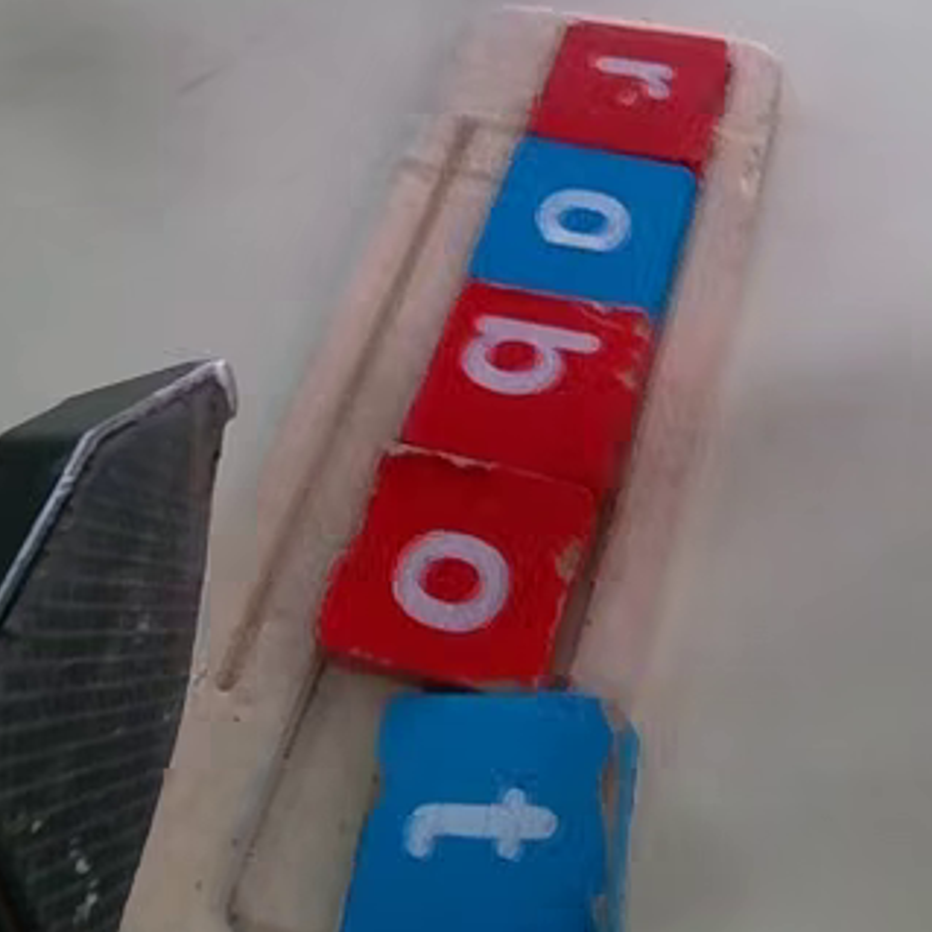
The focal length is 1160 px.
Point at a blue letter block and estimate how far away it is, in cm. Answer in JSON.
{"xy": [495, 837], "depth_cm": 13.1}
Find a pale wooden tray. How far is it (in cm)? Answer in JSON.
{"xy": [241, 880], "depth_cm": 14.3}
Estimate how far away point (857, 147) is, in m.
0.210
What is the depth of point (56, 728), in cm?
6.5
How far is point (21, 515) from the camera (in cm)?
6.8
